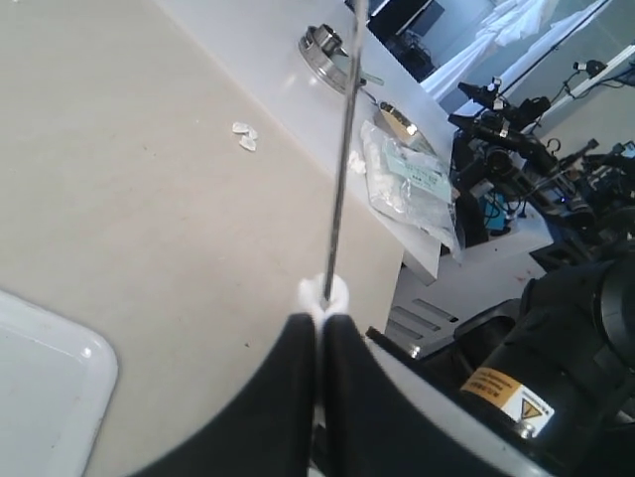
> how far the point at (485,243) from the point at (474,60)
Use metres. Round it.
The distance is about 2.25 metres.
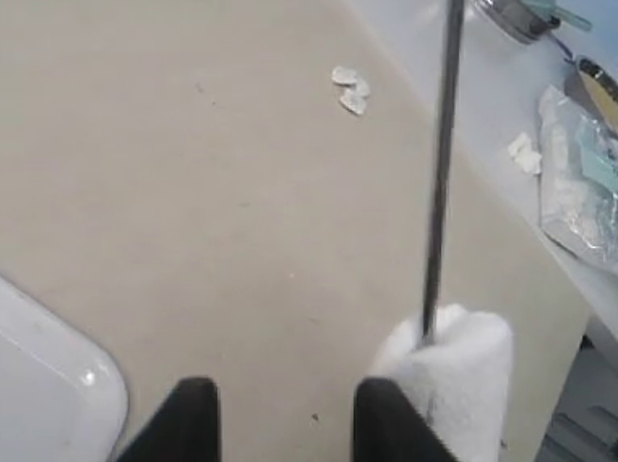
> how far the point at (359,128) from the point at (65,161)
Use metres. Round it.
The distance is about 0.34 metres.
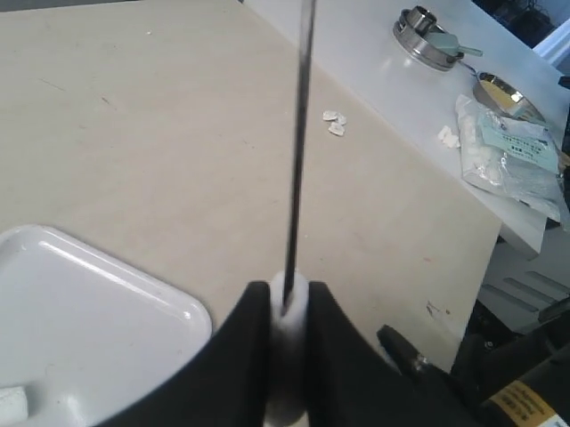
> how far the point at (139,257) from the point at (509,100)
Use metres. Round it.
The distance is about 1.14 metres.
